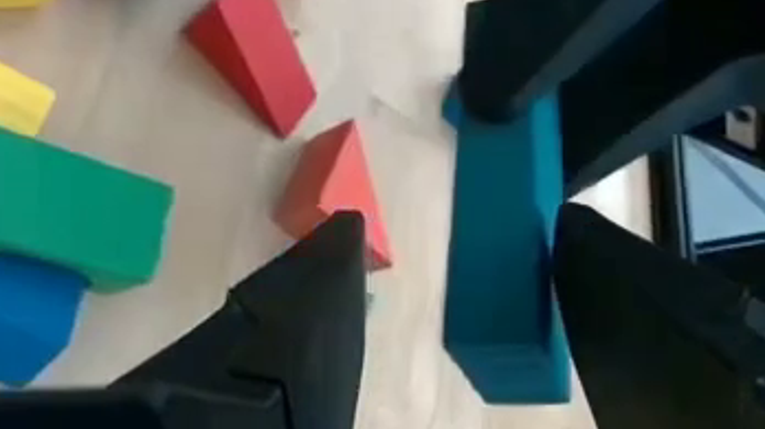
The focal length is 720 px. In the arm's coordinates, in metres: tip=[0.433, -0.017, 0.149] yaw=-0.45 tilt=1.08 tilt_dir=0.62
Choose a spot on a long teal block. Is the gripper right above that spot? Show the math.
Long teal block: at (506, 342)
Going straight down, the gripper lands at: (463, 231)
Error right in the image ≈ 0.002 m
Error up in the image ≈ -0.017 m
Image right, in the arm's axes = (cos(yaw), sin(yaw)) = (cos(-0.45), sin(-0.45)) = (0.900, -0.435)
Image up, in the arm's axes = (-sin(yaw), cos(yaw)) = (0.435, 0.900)
Move = error right × image right + error up × image up = 0.002 × (0.900, -0.435) + (-0.017) × (0.435, 0.900) = (-0.006, -0.016) m
Goal = tip + move = (0.433, -0.017) + (-0.006, -0.016) = (0.427, -0.033) m
Length of the move = √((-0.006)² + (-0.016)²) = 0.017 m
Lined up (within 0.02 m)? 0.017 < 0.02, so yes
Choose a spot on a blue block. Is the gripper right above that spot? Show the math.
Blue block: at (3, 320)
Going straight down, the gripper lands at: (463, 231)
Error right in the image ≈ -0.029 m
Error up in the image ≈ 0.005 m (measured in the arm's xy plane; from this camera angle, the point appears below the landing spot)
Image right, in the arm's axes = (cos(yaw), sin(yaw)) = (cos(-0.45), sin(-0.45)) = (0.900, -0.435)
Image up, in the arm's axes = (-sin(yaw), cos(yaw)) = (0.435, 0.900)
Move = error right × image right + error up × image up = -0.029 × (0.900, -0.435) + 0.005 × (0.435, 0.900) = (-0.024, 0.017) m
Goal = tip + move = (0.433, -0.017) + (-0.024, 0.017) = (0.409, 0.000) m
Length of the move = √((-0.024)² + 0.017²) = 0.029 m
Lined up (within 0.02 m)? 0.029 ≥ 0.02, so no
